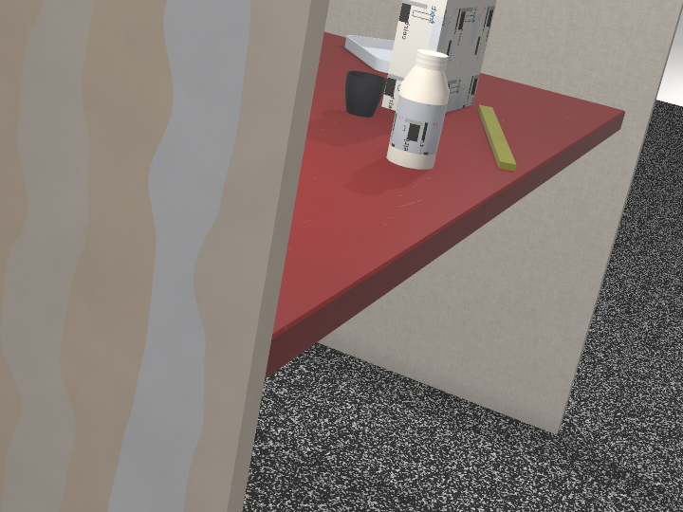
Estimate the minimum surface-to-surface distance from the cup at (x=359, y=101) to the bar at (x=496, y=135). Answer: 12.9 centimetres
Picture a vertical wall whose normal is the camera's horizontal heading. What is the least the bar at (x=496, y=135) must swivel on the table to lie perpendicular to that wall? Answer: 1°
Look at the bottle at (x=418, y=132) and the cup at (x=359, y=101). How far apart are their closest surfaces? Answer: 13.1 centimetres
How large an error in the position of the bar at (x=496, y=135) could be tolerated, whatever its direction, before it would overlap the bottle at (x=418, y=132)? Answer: 7.7 centimetres
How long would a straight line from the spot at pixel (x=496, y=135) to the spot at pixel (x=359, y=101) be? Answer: 16.0 centimetres
